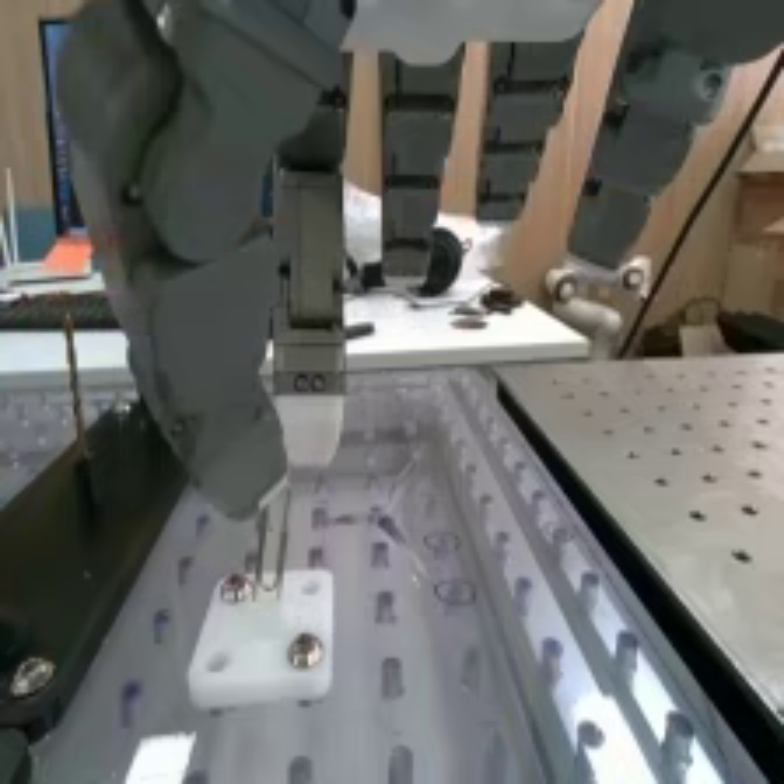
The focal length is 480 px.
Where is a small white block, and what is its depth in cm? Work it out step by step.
Pixel: (239, 656)
Edge pixels: (201, 640), (330, 640)
Size in the image = 330 - 201 = 129 px
Physical size ≈ 3.9 cm
Distance from the camera = focal length * physical size / size in the image = 480 * 3.9 / 129 = 14.5 cm
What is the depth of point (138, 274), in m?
0.068
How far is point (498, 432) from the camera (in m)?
0.277
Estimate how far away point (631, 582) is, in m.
0.195
